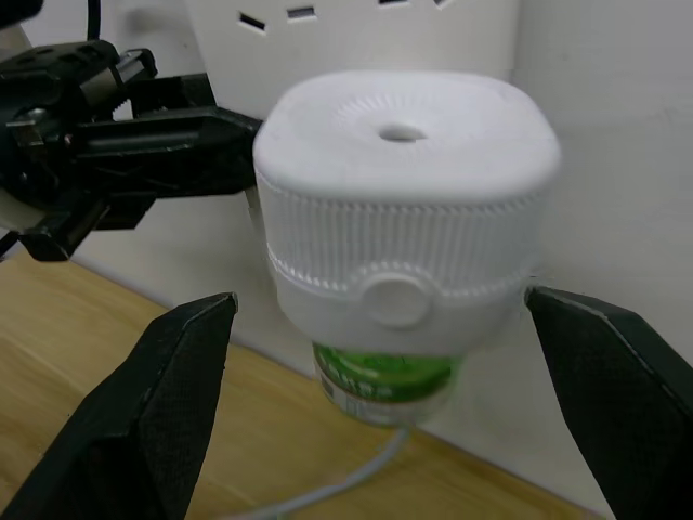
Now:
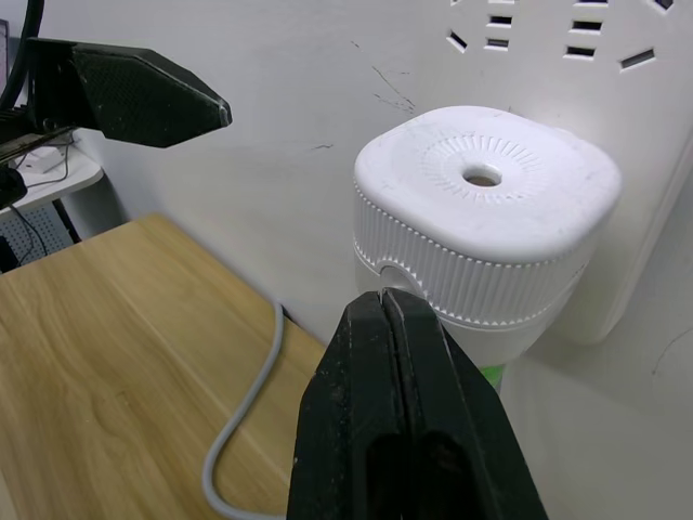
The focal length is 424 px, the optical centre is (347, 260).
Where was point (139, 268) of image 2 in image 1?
[27, 311]
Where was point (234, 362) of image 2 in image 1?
hidden
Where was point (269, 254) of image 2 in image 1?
[166, 266]
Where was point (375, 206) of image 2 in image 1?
moved
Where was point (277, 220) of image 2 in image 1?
[165, 231]
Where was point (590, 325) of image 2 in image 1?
hidden
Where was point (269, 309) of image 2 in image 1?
hidden
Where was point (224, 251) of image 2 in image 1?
[121, 274]
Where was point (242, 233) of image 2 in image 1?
[133, 251]
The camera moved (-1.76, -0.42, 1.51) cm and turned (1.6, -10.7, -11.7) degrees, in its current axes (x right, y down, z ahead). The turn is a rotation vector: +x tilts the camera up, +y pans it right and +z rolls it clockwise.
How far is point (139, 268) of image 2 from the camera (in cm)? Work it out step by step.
Match in image 1: (27, 311)
Lens distortion: small
Corrected for the turn = (27, 311) rotated by (-1.6, 10.7, 11.7) degrees = (132, 265)
Shift in x = 132 - 139 = -7 px, too small to triangulate
Depth ~ 47.5 cm
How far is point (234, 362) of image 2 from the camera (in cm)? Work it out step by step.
Match in image 1: hidden, so can't triangulate
Depth ~ 36.7 cm
